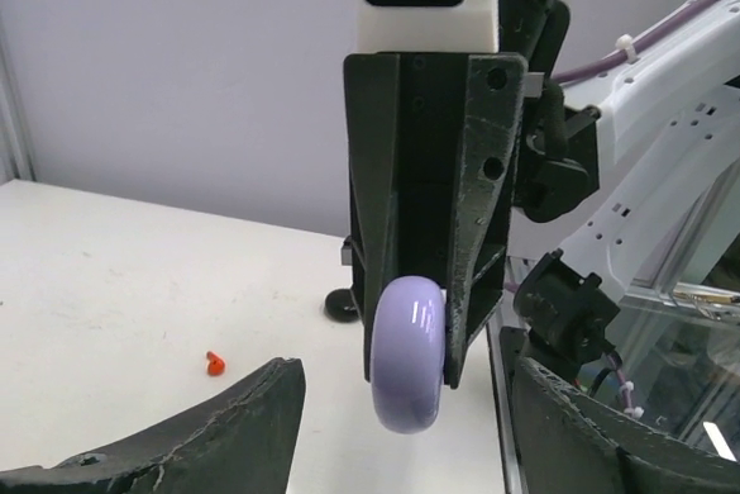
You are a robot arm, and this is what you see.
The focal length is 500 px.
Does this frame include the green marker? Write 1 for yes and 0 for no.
0
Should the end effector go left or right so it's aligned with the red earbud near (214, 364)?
Left.
